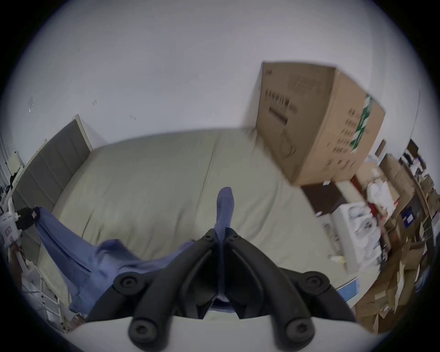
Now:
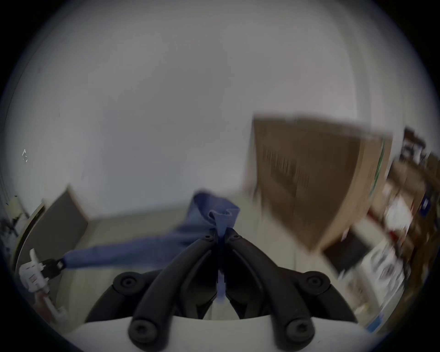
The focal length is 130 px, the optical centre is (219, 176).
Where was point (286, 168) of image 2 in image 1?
[281, 103]
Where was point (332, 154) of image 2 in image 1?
[315, 83]
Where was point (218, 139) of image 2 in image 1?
[228, 77]
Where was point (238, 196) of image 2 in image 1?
[237, 131]
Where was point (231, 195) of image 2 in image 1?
[231, 129]
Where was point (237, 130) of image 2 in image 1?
[246, 73]
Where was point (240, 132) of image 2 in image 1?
[248, 75]
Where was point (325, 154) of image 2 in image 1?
[310, 84]
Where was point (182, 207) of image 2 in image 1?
[184, 133]
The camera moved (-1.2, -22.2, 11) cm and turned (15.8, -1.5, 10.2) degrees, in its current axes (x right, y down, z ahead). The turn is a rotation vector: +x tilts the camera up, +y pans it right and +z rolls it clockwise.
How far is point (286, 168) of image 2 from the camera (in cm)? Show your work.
Match in image 1: (281, 103)
Lens distortion: too large to triangulate
Depth: about 50.1 cm
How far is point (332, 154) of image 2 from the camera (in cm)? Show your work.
Match in image 1: (315, 83)
Lens distortion: too large to triangulate
Depth: about 25.2 cm
